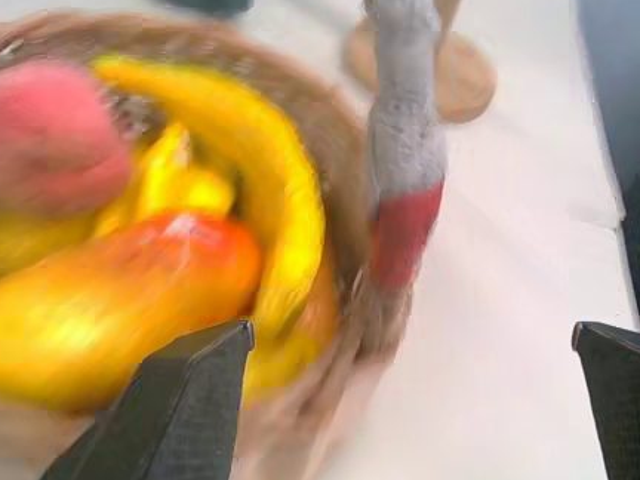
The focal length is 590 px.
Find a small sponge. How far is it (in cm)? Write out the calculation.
Location: (48, 151)
Edge pixels: (27, 62), (65, 214)
Apparent size = √((65 - 27)² + (214 - 62)²) = 157 px
Physical size ≈ 5.3 cm
Depth = focal length × physical size / apparent size = 590 × 5.3 / 157 = 19.9 cm
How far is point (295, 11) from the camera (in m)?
0.469
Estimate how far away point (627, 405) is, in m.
0.084
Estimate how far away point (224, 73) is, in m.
0.274
